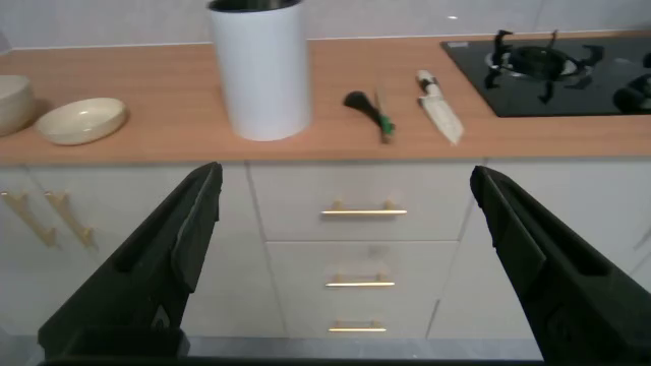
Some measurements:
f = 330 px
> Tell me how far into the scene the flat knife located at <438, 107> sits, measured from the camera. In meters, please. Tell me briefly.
In this image, the depth of the flat knife located at <438, 107> is roughly 0.575 meters.
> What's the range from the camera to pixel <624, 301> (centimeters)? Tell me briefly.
In camera coordinates, pixel <624, 301> has a depth of 7.4 centimeters.
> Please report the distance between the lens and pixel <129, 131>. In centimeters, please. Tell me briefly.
The estimated depth of pixel <129, 131> from the camera is 55.9 centimeters.
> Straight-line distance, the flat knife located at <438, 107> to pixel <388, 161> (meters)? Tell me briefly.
distance from the flat knife located at <438, 107> to pixel <388, 161> is roughly 0.146 meters
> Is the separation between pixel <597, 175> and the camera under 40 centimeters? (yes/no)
No
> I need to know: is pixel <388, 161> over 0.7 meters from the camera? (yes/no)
No
